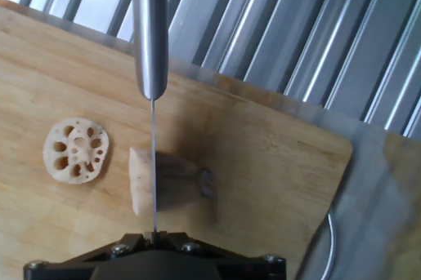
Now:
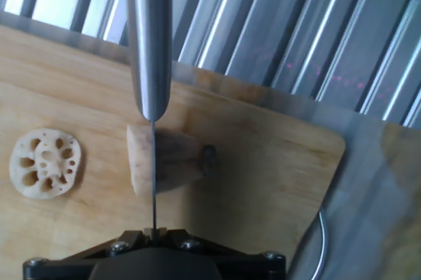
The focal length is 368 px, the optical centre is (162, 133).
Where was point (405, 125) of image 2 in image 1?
[405, 135]
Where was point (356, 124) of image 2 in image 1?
[361, 132]
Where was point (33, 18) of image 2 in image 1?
[75, 22]
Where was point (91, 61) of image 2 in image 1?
[125, 60]
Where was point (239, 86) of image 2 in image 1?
[256, 91]
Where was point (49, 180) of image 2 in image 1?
[78, 166]
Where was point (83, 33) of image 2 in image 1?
[118, 37]
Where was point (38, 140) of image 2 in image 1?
[72, 127]
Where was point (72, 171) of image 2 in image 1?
[99, 160]
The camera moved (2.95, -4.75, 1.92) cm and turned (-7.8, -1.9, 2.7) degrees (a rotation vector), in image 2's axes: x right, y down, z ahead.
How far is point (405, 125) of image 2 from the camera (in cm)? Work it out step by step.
Same point in image 1: (405, 135)
Lens distortion: small
With the camera's turn undone = (405, 135) rotated by (7.8, 1.9, -2.7) degrees = (424, 72)
Disparity in y = 72 − 125 = -53 px
Pixels from centre = 72 − 133 = -61 px
Depth = (focal length × move down − pixels from centre × move ahead) ÷ disparity = (368 × (-4.75) − (-61) × 1.92) ÷ (-53) = (-1748 − (-117.12)) ÷ (-53) = -1630.88 ÷ (-53) = 30.8 cm
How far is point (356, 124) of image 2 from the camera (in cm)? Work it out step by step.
Same point in image 1: (361, 132)
Lens distortion: small
With the camera's turn undone = (361, 132) rotated by (7.8, 1.9, -2.7) degrees = (378, 71)
Disparity in y = 71 − 124 = -53 px
Pixels from centre = 71 − 133 = -62 px
Depth = (focal length × move down − pixels from centre × move ahead) ÷ disparity = (368 × (-4.75) − (-62) × 1.92) ÷ (-53) = (-1748 − (-119.04)) ÷ (-53) = -1628.96 ÷ (-53) = 30.7 cm
